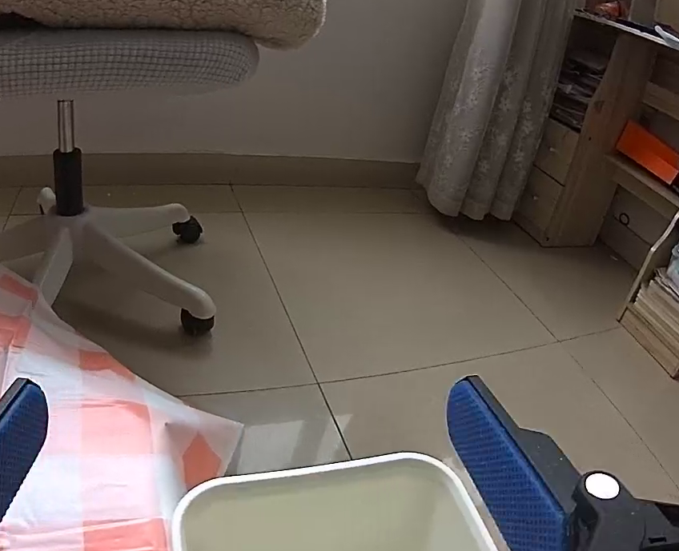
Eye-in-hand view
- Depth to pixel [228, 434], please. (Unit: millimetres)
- Depth: 467 millimetres.
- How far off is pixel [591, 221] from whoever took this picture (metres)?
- 1.502 metres.
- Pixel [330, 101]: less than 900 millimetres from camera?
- no
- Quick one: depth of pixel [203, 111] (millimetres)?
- Roughly 1240 millimetres from the viewpoint.
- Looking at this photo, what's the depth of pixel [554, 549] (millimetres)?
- It's roughly 69 millimetres from the lens.
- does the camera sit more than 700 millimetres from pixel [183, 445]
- no
